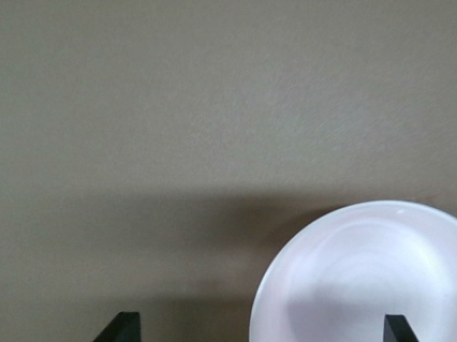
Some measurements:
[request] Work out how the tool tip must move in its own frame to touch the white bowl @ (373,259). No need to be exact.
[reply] Right: 57 mm / up: 4 mm / forward: 68 mm
